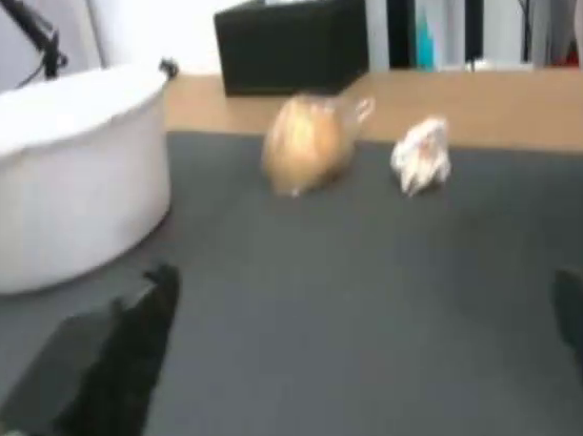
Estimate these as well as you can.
Operator: The crumpled tissue at [422, 154] — how wide is it in reality?
A: 14.9cm B: 24.9cm C: 8.9cm D: 5.3cm
Robot: D
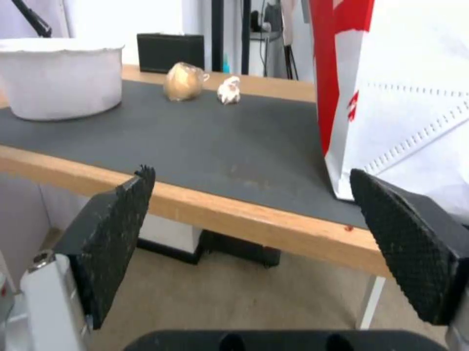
Operator: The small crumpled tissue at [228, 91] — how wide is it in reality?
A: 2.0cm B: 3.3cm C: 1.2cm D: 5.4cm
Robot: D
